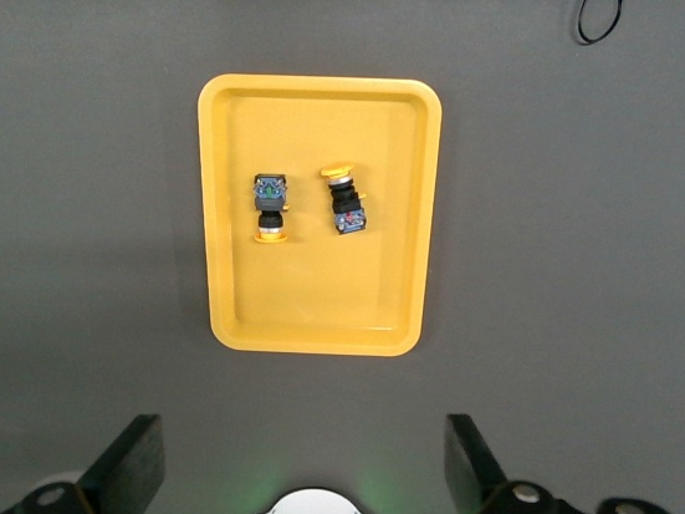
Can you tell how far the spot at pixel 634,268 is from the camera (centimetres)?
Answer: Somewhere near 60.7cm.
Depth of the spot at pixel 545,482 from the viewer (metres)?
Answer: Maybe 0.712m.
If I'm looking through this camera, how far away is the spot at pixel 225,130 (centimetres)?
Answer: 55.3cm.
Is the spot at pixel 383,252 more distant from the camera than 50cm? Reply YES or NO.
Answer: YES
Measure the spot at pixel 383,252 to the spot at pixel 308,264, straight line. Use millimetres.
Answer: Estimated: 95mm.
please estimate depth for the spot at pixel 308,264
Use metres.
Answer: Estimated at 0.610m.
